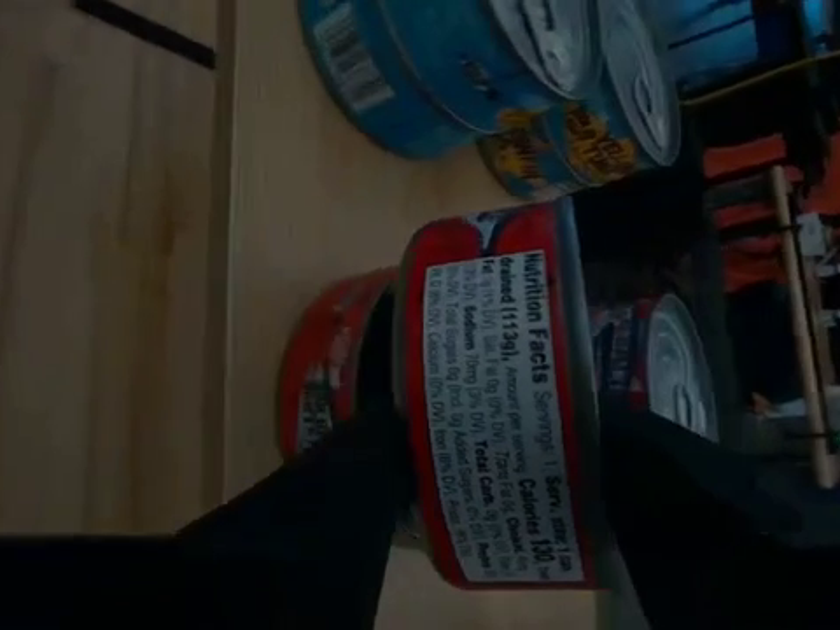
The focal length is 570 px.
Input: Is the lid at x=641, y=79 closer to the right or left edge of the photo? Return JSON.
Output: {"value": "right"}
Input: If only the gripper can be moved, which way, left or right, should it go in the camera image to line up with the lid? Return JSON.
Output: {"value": "right"}
